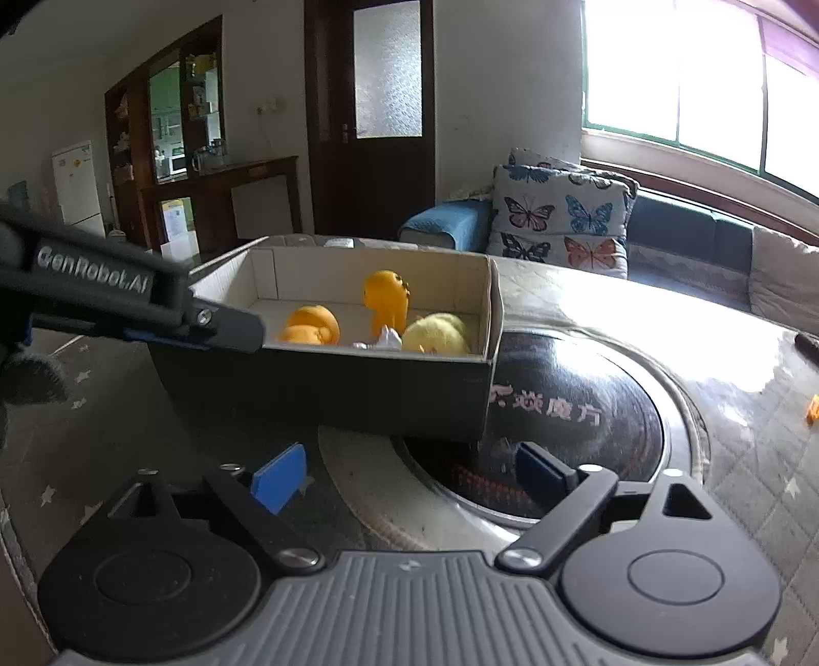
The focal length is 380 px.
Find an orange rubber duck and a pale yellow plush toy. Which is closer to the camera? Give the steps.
Orange rubber duck: at (385, 290), depth ≈ 31.0 cm
Pale yellow plush toy: at (436, 334), depth ≈ 26.3 cm
Compare the depths: 26.3 < 31.0
Answer: pale yellow plush toy
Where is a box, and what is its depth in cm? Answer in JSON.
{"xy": [345, 387], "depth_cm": 24.1}
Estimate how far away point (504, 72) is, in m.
1.491
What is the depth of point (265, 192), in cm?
238.1
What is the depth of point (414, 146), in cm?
205.6
